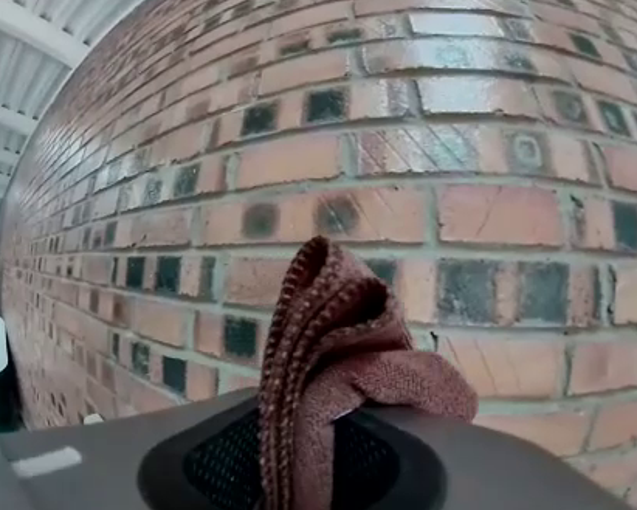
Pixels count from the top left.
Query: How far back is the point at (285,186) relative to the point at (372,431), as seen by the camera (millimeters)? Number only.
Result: 156
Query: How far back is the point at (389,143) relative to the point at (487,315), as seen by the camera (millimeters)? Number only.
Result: 41
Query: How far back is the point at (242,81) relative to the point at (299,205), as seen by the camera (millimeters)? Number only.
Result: 50
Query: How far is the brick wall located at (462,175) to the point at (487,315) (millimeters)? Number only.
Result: 113
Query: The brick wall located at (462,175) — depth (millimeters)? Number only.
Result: 176
